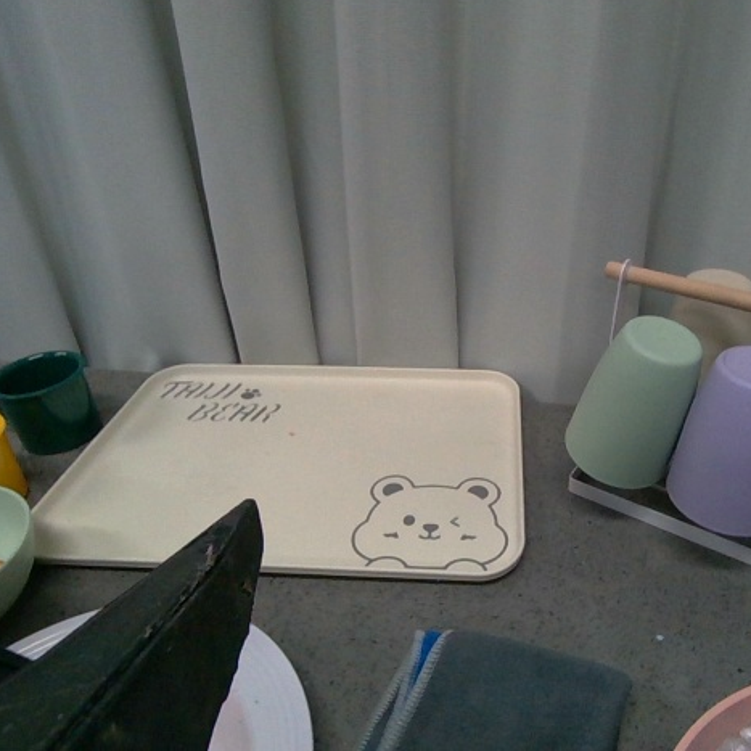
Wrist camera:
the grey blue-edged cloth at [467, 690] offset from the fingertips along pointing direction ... 0.14 meters.
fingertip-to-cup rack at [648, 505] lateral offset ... Right: 0.14 meters.
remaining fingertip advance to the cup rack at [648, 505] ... 0.30 meters.
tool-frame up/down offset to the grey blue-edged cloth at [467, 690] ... Down: 0.26 meters.
